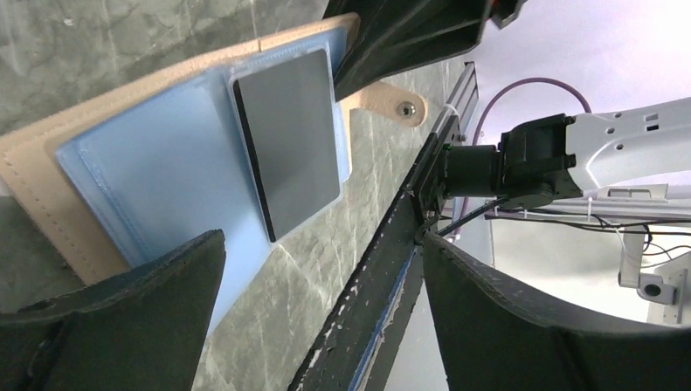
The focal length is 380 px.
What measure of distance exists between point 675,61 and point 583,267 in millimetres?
651

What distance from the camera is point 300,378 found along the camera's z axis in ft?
0.76

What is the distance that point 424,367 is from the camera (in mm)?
441

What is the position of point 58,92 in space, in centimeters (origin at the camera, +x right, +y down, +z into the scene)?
(-9.0, -3.2, 11.4)

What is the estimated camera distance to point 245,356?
18.9 centimetres

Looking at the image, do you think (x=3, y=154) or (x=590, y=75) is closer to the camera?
(x=3, y=154)

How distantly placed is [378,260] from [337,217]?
0.267ft

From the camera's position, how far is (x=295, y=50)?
16.6 centimetres

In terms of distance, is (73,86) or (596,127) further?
(596,127)

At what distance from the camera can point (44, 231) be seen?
4.33 inches

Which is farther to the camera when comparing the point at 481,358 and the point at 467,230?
the point at 467,230

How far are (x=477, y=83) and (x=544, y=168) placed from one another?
355 millimetres

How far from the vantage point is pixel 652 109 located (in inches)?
13.16

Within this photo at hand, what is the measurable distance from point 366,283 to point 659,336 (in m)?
0.27

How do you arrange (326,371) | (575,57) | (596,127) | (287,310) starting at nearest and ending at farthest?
(287,310)
(326,371)
(596,127)
(575,57)

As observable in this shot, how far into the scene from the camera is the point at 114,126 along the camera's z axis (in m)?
0.11

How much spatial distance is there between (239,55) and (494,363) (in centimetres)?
14.0

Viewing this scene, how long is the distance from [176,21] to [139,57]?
0.03 meters

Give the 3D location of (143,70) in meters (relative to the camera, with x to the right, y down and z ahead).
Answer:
(-0.076, -0.047, 0.138)

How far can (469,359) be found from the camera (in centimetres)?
9.5

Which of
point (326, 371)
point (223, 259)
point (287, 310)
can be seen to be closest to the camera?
point (223, 259)

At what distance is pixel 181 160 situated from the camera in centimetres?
13.6

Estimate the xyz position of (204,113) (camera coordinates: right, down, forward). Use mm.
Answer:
(-53, -31, 141)
